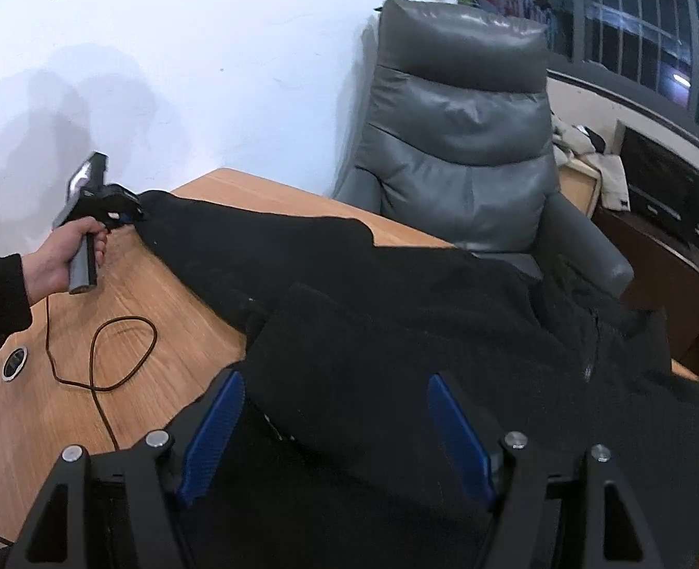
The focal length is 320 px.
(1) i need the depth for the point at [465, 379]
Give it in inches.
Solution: ~10.9 inches
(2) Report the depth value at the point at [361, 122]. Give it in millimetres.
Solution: ~978 millimetres
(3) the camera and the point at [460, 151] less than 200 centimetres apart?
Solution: yes
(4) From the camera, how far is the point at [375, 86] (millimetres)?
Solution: ~870 millimetres
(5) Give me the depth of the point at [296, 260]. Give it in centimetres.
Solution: ~41.2 centimetres
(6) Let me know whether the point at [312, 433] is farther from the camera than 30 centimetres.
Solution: no
